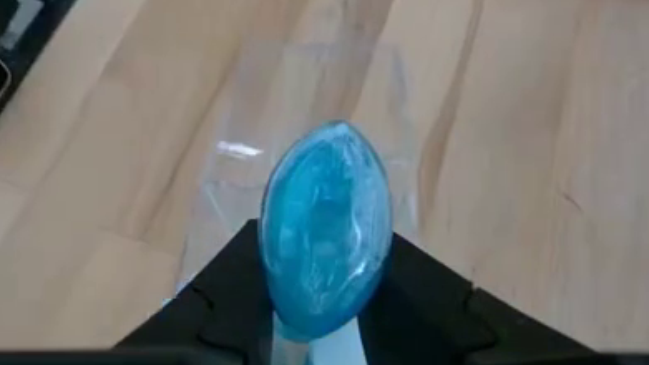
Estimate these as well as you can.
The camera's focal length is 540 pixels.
Q1. how far is it the spot at <40, 27> to the blue tube at <326, 229>
A1. 293mm

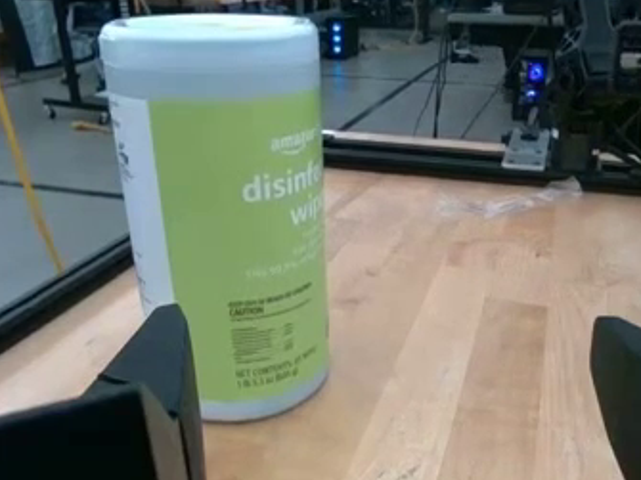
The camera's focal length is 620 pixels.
Q2. how far is it the green wipes canister at <217, 224> to the spot at <205, 146>
A2. 41mm

